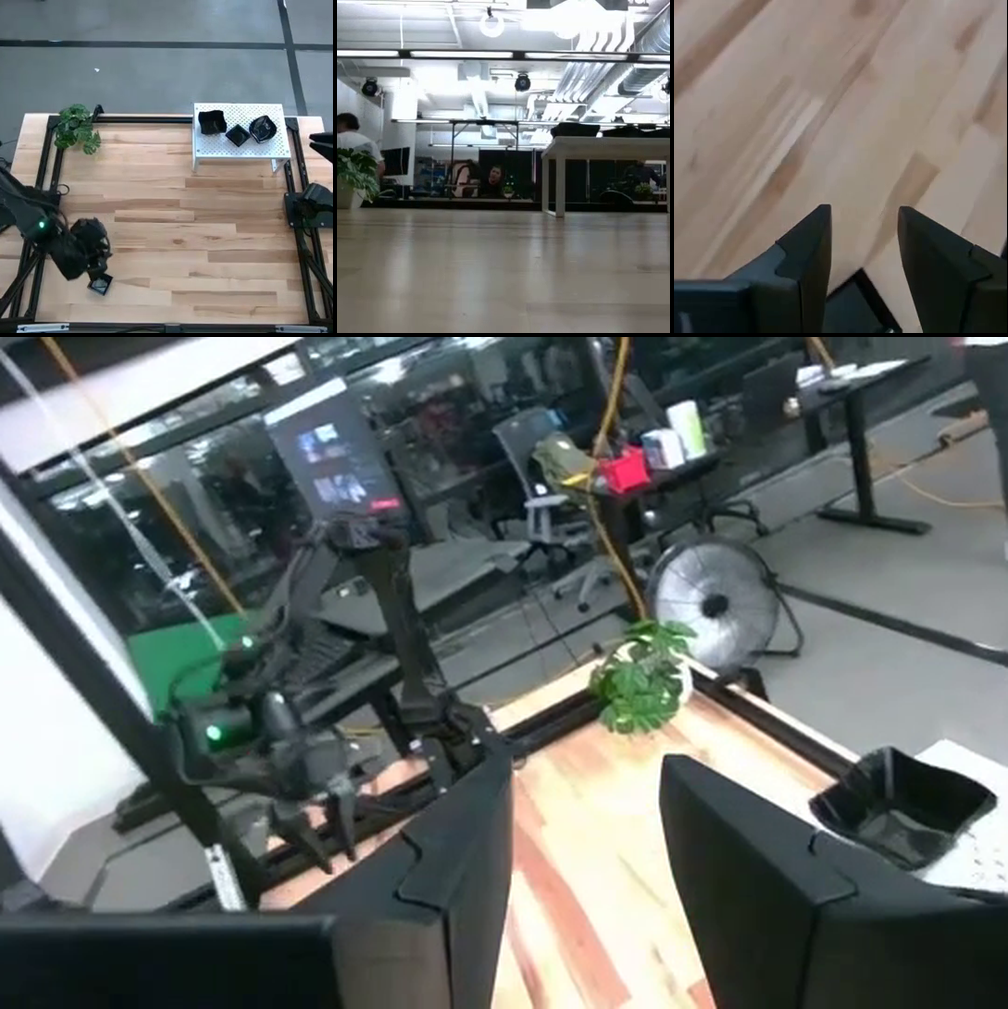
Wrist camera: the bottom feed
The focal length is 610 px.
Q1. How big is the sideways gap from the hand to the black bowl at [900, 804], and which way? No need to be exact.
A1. right: 26 cm

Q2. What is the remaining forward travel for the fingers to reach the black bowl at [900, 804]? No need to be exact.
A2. 28 cm

